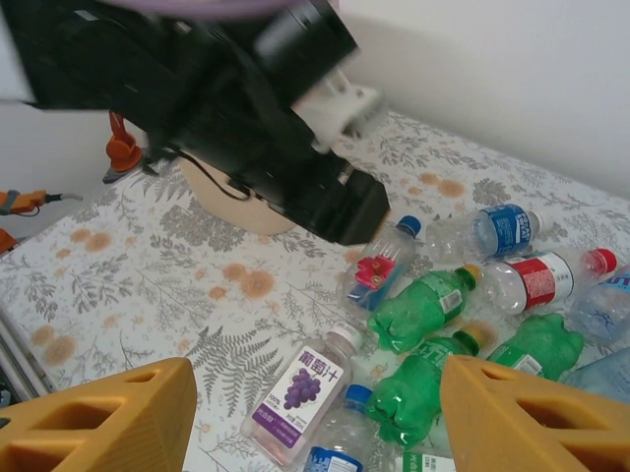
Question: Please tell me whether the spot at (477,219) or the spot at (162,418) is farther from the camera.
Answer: The spot at (477,219)

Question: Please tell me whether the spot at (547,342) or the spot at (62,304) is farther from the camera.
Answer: The spot at (62,304)

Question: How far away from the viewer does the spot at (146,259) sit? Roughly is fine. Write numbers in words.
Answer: Fifty-eight centimetres

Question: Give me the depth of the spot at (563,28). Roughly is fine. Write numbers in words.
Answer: Fifty-four centimetres

